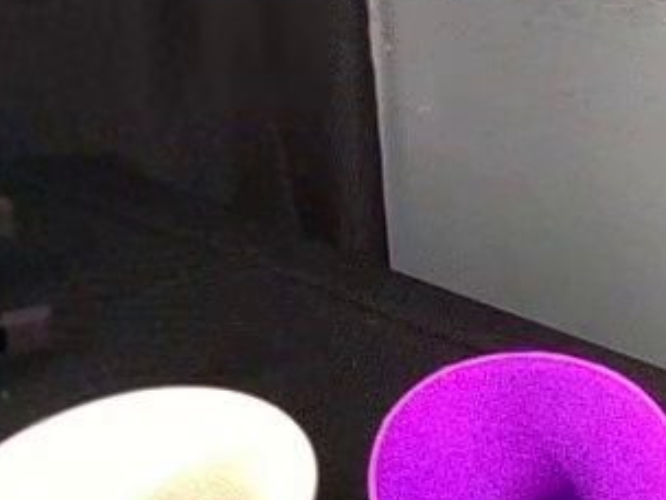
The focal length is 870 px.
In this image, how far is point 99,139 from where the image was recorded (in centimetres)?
92.9

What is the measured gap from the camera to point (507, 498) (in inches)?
6.45

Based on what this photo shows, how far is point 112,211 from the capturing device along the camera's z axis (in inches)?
29.97

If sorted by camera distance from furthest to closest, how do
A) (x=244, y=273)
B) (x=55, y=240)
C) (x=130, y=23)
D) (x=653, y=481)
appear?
(x=130, y=23), (x=55, y=240), (x=244, y=273), (x=653, y=481)

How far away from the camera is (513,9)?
803mm

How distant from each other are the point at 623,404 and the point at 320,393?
356 millimetres

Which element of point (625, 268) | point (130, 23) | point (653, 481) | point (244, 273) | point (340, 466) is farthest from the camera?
point (130, 23)

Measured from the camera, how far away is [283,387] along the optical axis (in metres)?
0.504

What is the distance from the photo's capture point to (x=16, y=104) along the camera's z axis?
89.5 centimetres

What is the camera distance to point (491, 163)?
0.894 metres

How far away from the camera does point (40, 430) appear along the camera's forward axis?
1.182 ft

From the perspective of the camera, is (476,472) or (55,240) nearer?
(476,472)

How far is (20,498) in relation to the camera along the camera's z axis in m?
0.355

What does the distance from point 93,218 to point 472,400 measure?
0.642 m

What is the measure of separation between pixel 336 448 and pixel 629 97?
0.463 metres

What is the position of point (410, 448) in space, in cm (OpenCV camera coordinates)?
(1.4, 3.6, 15.6)

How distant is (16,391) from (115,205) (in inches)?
10.48

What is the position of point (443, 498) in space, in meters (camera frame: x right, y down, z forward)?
(0.021, 0.047, 0.162)

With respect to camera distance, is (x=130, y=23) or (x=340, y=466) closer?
(x=340, y=466)

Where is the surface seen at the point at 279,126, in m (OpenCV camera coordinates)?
(-0.056, -0.136, 0.962)

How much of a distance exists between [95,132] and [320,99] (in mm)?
233

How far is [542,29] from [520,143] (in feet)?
0.400

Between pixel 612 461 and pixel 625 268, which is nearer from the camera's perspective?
pixel 612 461
